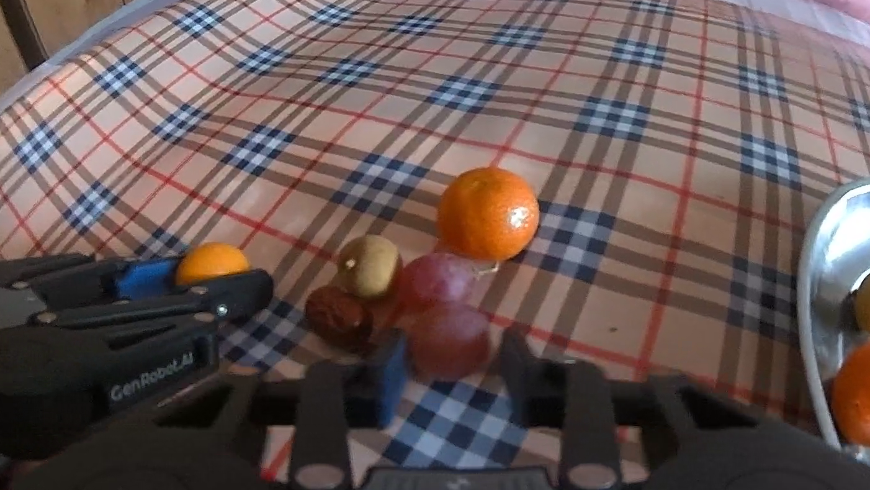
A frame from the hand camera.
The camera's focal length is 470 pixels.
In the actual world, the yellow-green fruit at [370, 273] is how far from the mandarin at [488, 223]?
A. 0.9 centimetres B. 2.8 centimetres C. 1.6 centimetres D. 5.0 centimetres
D

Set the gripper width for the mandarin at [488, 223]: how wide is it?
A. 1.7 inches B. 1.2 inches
A

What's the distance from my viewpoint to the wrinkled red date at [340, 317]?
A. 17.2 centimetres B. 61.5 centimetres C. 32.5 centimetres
A

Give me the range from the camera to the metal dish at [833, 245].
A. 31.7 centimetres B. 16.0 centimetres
B

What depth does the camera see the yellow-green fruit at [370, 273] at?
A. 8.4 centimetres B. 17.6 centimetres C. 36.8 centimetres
B

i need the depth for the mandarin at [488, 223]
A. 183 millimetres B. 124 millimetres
A

